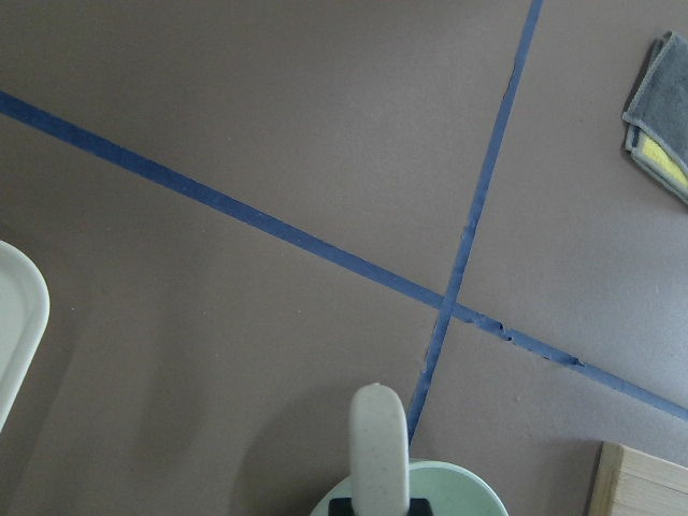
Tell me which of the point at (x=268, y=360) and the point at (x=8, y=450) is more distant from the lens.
The point at (x=268, y=360).
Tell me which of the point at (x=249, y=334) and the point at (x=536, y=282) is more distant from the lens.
The point at (x=536, y=282).
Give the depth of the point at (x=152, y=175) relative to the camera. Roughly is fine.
27 cm.
